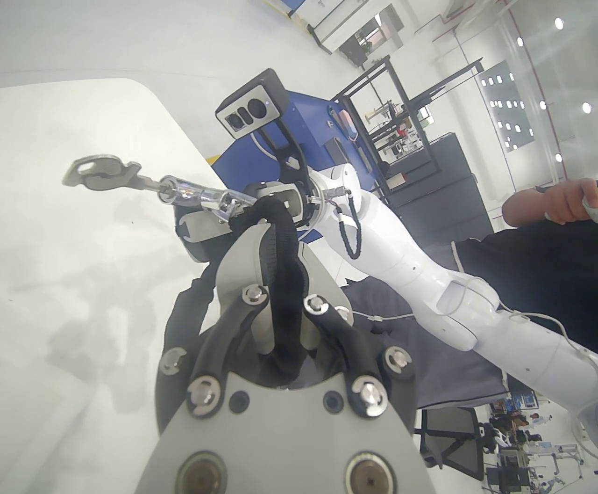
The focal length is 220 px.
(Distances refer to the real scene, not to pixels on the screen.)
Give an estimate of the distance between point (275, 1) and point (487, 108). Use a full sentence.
The vector from point (275, 1) to point (487, 108) has a length of 496.4 cm.

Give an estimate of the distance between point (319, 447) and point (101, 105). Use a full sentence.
The vector from point (319, 447) to point (101, 105) has a length of 56.1 cm.

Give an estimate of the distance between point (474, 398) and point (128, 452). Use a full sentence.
The vector from point (474, 398) to point (128, 452) has a length of 70.7 cm.

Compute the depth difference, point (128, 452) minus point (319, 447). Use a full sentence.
The difference in camera distance, point (128, 452) minus point (319, 447), is 20.1 cm.

